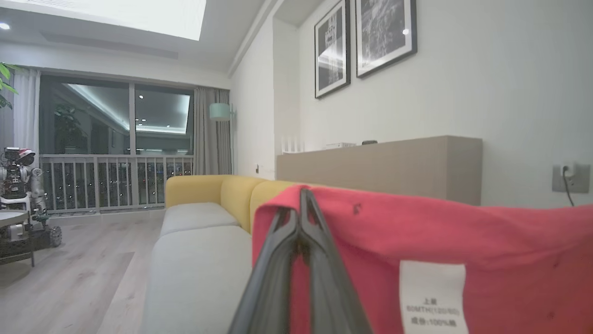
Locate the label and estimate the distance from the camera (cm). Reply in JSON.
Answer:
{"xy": [433, 296], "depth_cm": 9.6}

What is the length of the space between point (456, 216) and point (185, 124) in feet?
14.182

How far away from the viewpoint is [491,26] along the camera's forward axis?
83.0cm

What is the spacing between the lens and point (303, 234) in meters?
0.078

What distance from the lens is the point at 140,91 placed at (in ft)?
11.598

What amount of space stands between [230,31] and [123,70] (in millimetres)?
1750

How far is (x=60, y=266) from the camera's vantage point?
171.4cm

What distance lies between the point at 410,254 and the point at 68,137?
4.574 metres

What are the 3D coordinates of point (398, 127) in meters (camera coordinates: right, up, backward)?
(0.555, 0.271, -1.233)

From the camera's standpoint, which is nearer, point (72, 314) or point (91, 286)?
point (72, 314)

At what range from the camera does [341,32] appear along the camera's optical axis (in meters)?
1.569

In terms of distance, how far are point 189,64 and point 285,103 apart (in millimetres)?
2349

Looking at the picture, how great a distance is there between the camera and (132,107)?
3.462 meters

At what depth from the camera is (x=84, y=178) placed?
316.2 centimetres

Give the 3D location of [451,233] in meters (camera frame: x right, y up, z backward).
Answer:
(0.069, -0.025, -0.099)

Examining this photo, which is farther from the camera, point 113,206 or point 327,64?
point 113,206

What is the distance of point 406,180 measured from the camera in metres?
0.911

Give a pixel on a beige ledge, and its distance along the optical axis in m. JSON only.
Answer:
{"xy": [384, 162], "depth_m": 1.010}
